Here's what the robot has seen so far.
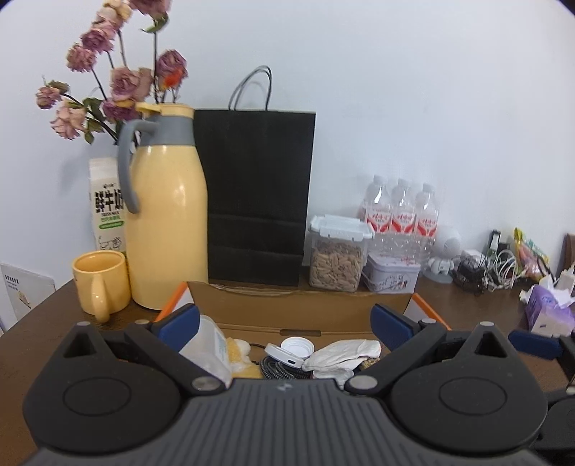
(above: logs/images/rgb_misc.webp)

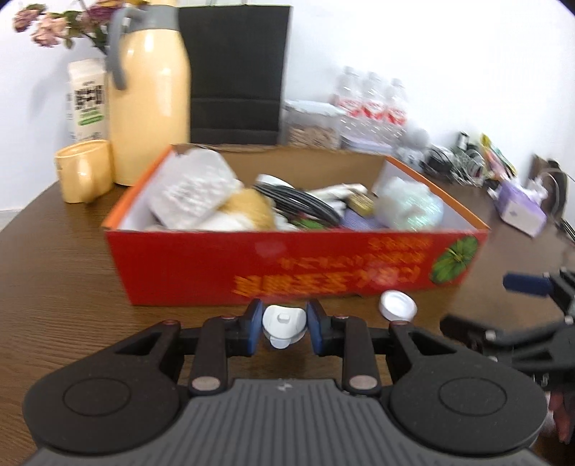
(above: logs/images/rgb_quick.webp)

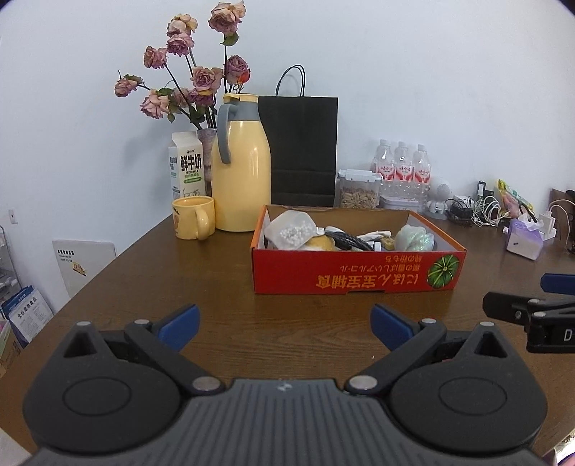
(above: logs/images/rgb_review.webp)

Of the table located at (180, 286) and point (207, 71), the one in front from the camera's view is the table located at (180, 286).
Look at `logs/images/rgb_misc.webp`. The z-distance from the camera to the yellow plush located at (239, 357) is 0.237 m.
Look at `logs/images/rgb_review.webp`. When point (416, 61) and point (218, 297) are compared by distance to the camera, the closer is point (218, 297).
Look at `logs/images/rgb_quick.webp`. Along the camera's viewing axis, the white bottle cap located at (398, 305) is 0.204 m out.
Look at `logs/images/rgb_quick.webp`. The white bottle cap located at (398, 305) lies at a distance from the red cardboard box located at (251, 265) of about 0.125 m.
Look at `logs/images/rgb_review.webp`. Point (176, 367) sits 0.066 m from the camera.
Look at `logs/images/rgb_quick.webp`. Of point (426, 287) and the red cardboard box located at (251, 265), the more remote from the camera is point (426, 287).
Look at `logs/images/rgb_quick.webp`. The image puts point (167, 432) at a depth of 0.040 m.
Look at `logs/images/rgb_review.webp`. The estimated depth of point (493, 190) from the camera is 0.771 m.
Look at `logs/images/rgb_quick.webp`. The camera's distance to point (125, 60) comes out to 0.266 m.
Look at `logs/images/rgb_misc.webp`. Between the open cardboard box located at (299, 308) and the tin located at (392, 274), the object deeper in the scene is the tin.
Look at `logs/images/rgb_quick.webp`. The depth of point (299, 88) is 0.556 m.
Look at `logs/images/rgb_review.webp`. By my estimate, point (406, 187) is 0.747 m from the camera.
